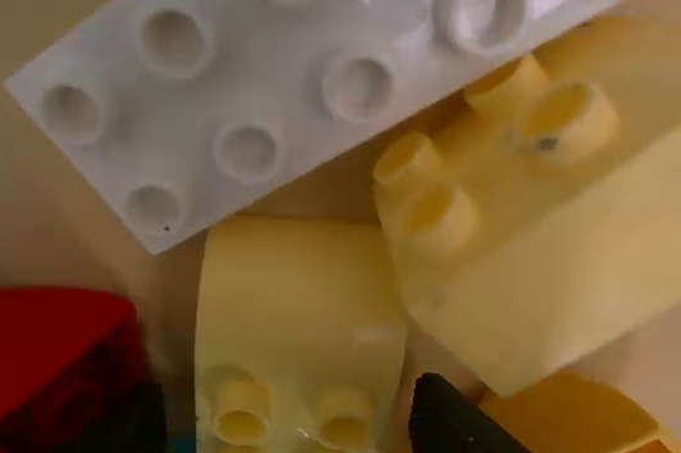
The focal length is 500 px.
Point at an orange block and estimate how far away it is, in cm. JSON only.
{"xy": [572, 429], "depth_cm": 8.7}
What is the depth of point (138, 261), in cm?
9.2
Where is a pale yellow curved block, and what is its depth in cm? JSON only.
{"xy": [298, 311], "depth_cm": 7.5}
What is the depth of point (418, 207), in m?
0.060
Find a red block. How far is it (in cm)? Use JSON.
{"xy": [12, 372], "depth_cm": 7.6}
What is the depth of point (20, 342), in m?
0.081
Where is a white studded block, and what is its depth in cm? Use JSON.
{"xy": [252, 72], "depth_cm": 6.6}
